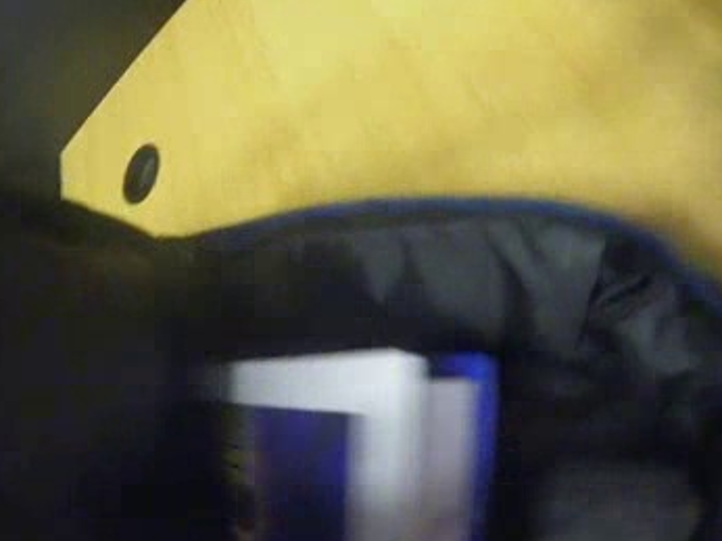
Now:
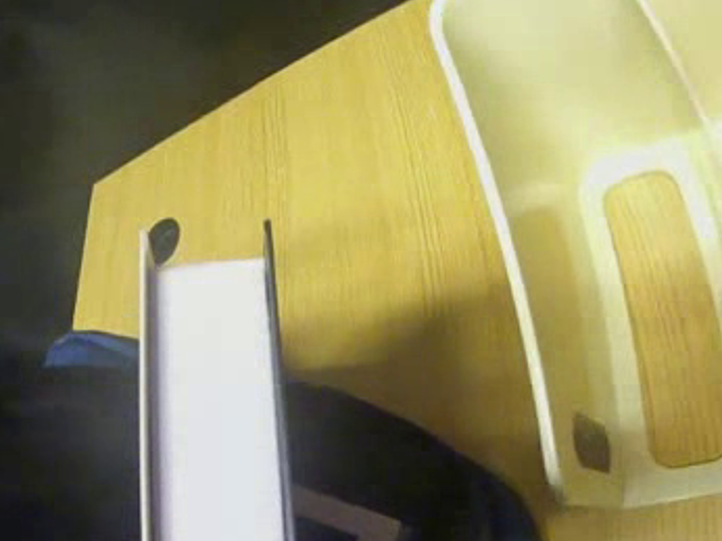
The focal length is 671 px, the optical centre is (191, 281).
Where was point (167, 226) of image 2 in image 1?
[145, 155]
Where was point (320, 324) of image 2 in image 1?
[363, 188]
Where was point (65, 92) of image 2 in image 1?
out of view
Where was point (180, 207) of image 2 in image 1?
[155, 128]
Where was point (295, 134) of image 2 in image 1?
[262, 6]
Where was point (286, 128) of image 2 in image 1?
[251, 4]
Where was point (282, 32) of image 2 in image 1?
out of view
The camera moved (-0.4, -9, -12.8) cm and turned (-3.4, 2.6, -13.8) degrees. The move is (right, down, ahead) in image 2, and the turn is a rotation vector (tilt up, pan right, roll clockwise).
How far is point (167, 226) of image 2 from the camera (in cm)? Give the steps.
In image 1: (145, 155)
Lens distortion: too large to triangulate
Estimated depth ≈ 64.1 cm
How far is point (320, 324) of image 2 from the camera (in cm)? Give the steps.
In image 1: (363, 188)
Lens distortion: too large to triangulate
Estimated depth ≈ 47.5 cm
